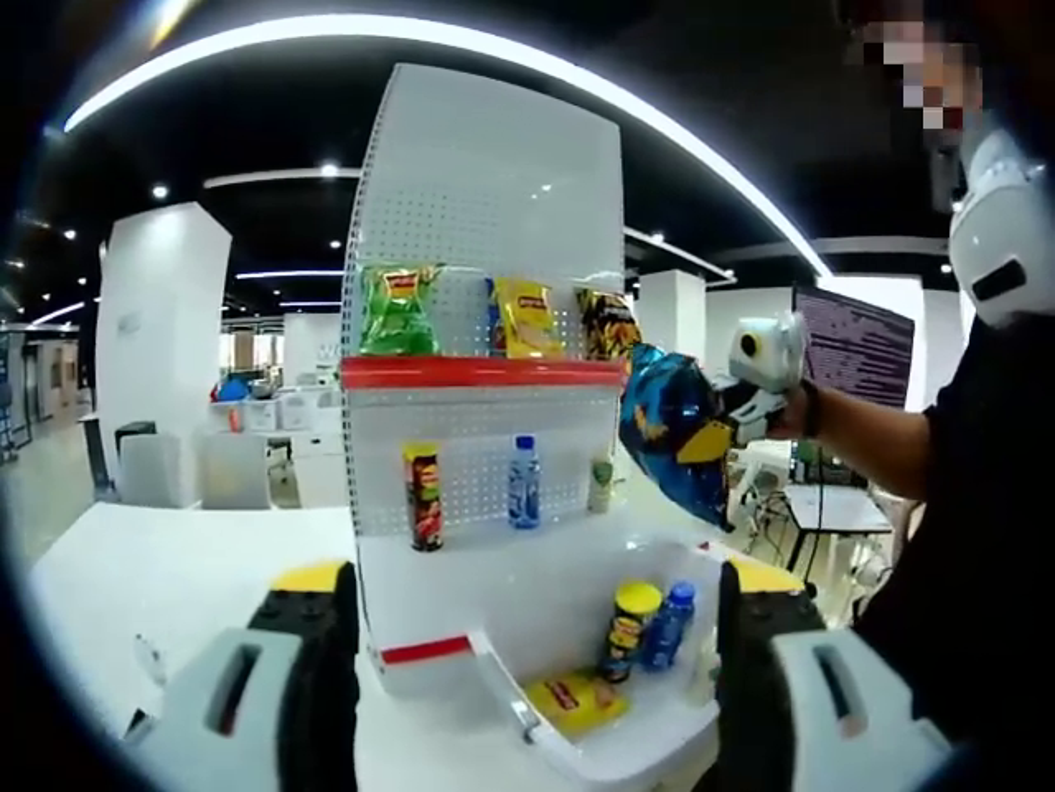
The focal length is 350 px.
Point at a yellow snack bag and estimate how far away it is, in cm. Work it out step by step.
Pixel: (525, 317)
Edge pixels: (502, 324), (552, 312)
Span in pixels = sqrt((552 - 502)^2 + (324 - 312)^2) = 51 px
True span ≈ 10.1 cm
Distance from the camera = focal length * true span / span in pixels = 350 * 10.1 / 51 = 69.3 cm
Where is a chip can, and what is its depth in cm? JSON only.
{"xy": [424, 495], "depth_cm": 60.2}
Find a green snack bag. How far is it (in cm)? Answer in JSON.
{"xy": [396, 309], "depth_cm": 43.6}
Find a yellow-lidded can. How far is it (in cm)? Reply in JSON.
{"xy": [625, 627], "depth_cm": 42.5}
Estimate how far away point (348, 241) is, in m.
0.581
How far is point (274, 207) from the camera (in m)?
2.274
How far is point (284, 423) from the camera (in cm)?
205.1
